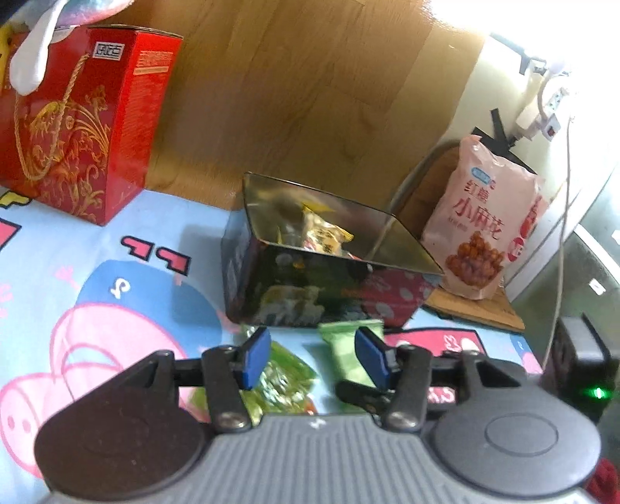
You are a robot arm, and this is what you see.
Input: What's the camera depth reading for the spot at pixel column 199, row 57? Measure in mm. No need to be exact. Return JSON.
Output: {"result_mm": 250}
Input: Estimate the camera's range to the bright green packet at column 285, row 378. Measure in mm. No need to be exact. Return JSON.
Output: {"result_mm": 196}
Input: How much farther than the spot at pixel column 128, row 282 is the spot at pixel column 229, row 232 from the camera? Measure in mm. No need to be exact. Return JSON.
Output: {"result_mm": 62}
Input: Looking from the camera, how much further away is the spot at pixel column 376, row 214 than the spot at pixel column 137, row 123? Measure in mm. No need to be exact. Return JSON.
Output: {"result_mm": 138}
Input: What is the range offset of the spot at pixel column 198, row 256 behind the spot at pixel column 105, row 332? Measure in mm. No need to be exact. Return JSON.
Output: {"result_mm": 105}
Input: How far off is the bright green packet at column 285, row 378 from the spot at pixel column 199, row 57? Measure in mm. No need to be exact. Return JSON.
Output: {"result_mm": 348}
